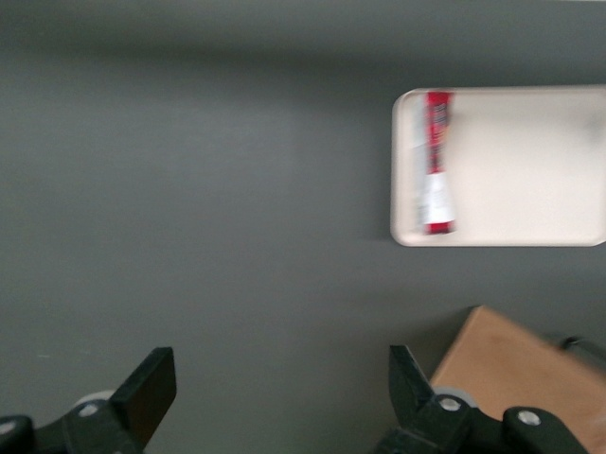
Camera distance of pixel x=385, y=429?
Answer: 69.4cm
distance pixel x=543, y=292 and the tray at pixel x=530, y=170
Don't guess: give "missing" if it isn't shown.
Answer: 21.9cm
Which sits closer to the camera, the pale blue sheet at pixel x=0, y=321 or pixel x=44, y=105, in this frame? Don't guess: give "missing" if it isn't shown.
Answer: missing
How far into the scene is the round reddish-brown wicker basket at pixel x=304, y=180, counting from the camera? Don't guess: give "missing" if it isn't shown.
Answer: missing
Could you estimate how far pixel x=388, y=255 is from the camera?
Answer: 65.7cm
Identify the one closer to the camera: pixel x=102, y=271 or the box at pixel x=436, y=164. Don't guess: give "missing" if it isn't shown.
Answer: The box at pixel x=436, y=164
